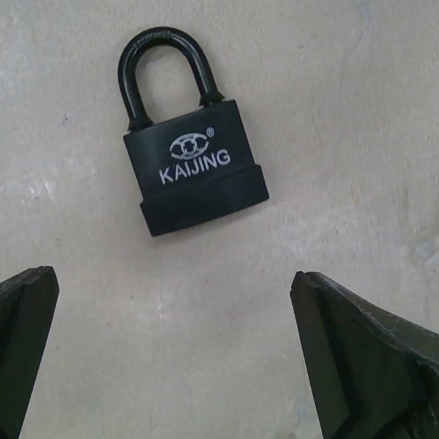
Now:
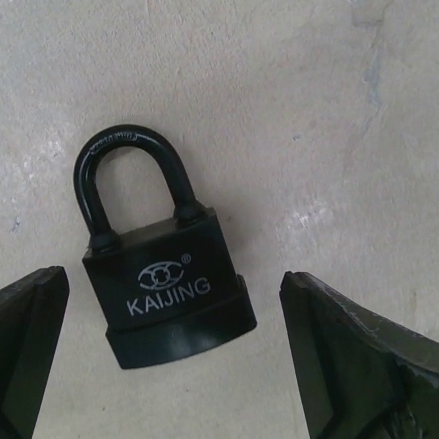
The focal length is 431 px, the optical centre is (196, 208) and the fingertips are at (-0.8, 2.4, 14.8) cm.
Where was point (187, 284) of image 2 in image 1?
[211, 155]
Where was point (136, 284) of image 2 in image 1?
[168, 154]
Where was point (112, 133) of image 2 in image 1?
[150, 33]
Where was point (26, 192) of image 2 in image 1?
[75, 90]
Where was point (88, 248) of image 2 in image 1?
[127, 130]
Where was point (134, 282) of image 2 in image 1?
[166, 152]
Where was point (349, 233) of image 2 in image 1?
[347, 133]
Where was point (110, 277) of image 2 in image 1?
[145, 149]
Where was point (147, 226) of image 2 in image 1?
[176, 119]
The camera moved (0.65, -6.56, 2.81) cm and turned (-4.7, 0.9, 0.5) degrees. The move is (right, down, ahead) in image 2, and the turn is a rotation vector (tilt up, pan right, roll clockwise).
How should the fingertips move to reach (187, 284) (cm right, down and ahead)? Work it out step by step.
Match in image 1: (211, 155)
Lens distortion: small
Without the rotation = (211, 155) rotated by (4.7, -0.9, -0.5) degrees = (204, 119)
Parallax in y = 119 - 284 = -165 px
Pixels from centre = 119 - 208 = -89 px
Depth = (focal length * move down - pixels from centre * move ahead) / parallax = (431 * (-6.56) - (-89) * 2.81) / (-165) = (-2827.36 - (-250.09)) / (-165) = -2577.27 / (-165) = 15.6 cm
Right of the camera = (x - centre x) * depth / focal length = (187 - 196) * 15.6 / 431 = -0.3 cm
Down from the camera = (y - centre y) * depth / focal length = (284 - 208) * 15.6 / 431 = 2.8 cm
Offset = (right, down, depth) - fingertips = (-0.3, 2.8, 15.6) - (-0.8, 2.4, 14.8) = (0.5, 0.4, 0.8) cm
Would closing now pinch that exact spot? yes
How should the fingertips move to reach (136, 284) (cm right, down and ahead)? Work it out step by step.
Match in image 1: (168, 154)
Lens distortion: small
Without the rotation = (168, 154) rotated by (4.7, -0.9, -0.5) degrees = (160, 118)
Parallax in y = 118 - 284 = -166 px
Pixels from centre = 118 - 208 = -90 px
Depth = (focal length * move down - pixels from centre * move ahead) / parallax = (431 * (-6.56) - (-90) * 2.81) / (-166) = (-2827.36 - (-252.9)) / (-166) = -2574.46 / (-166) = 15.5 cm
Right of the camera = (x - centre x) * depth / focal length = (136 - 196) * 15.5 / 431 = -2.2 cm
Down from the camera = (y - centre y) * depth / focal length = (284 - 208) * 15.5 / 431 = 2.7 cm
Offset = (right, down, depth) - fingertips = (-2.2, 2.7, 15.5) - (-0.8, 2.4, 14.8) = (-1.4, 0.3, 0.7) cm
Would closing now pinch that exact spot? yes
